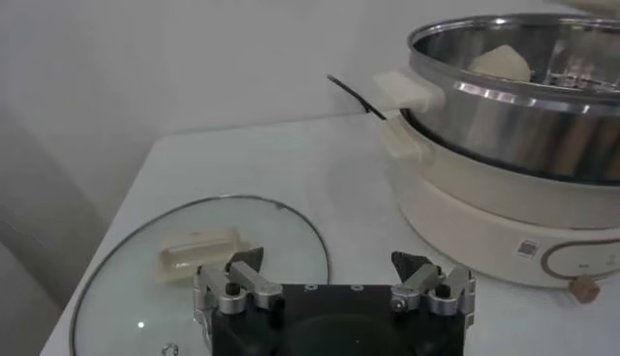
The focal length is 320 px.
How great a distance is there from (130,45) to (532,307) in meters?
0.71

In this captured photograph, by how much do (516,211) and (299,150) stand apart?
386 mm

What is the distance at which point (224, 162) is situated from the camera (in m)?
0.59

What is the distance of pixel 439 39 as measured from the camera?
406 mm

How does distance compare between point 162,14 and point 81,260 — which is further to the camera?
point 81,260

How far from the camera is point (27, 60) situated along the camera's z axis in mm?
554

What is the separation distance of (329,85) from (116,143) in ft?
1.52

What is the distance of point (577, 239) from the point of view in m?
0.30

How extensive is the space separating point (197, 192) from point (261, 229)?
146 mm

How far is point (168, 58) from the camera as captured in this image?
1.942 ft

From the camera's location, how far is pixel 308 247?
411 mm

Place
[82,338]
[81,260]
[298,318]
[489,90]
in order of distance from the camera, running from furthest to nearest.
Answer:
[81,260] → [82,338] → [489,90] → [298,318]

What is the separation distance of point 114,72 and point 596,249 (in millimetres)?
749

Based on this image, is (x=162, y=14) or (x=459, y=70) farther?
(x=162, y=14)

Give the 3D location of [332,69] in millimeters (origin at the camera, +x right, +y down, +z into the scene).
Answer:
(43, -226, 653)

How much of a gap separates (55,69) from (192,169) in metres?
0.31

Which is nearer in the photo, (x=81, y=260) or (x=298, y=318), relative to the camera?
(x=298, y=318)

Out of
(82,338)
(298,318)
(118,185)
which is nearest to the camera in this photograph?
(298,318)

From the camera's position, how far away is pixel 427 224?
392 mm

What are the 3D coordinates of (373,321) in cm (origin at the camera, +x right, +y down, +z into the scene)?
(2.7, 6.2, 13.8)

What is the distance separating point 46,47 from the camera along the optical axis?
21.57 inches

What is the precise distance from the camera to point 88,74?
0.58 metres

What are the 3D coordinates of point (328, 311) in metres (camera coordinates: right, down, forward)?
(0.008, 0.060, 0.144)
